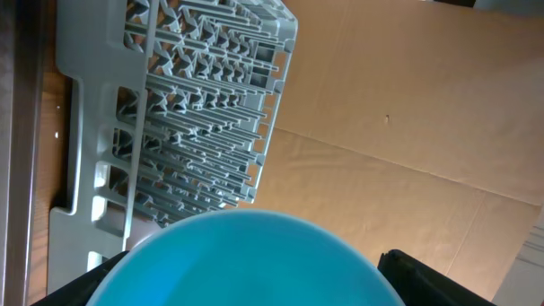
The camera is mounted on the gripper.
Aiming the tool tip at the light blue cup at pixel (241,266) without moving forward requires 0.5 cm left and 0.1 cm down.
